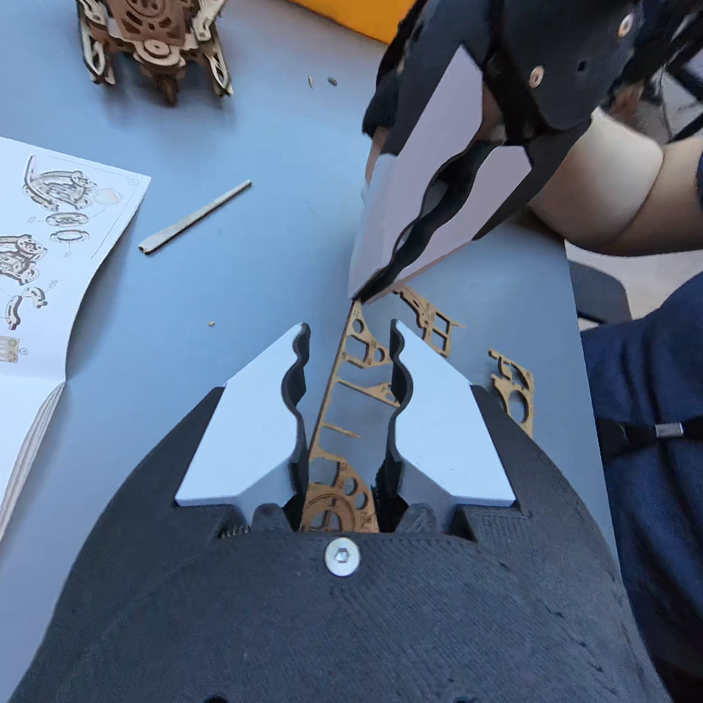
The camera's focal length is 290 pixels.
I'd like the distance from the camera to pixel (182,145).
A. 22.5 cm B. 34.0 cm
A.
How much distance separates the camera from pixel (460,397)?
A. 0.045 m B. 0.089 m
B.
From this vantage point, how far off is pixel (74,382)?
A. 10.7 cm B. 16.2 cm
B.
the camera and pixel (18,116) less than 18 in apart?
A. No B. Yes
B.
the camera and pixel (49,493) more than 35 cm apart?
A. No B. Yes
A.
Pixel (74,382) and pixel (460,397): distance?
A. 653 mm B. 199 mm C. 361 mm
B.
